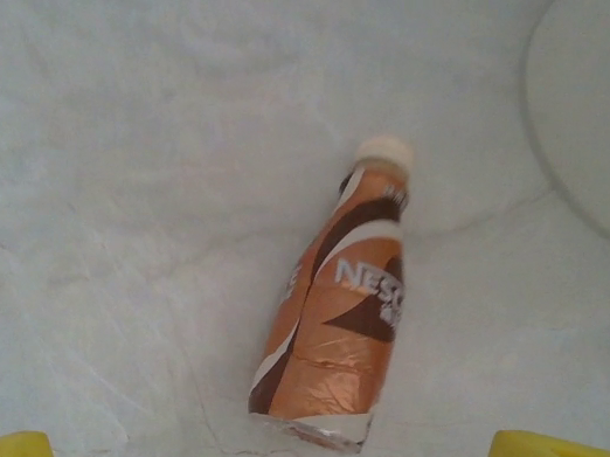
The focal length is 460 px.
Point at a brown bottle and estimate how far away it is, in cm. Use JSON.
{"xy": [334, 316], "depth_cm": 19.4}
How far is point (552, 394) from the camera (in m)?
0.260
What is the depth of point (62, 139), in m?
0.258
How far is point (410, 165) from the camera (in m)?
0.252
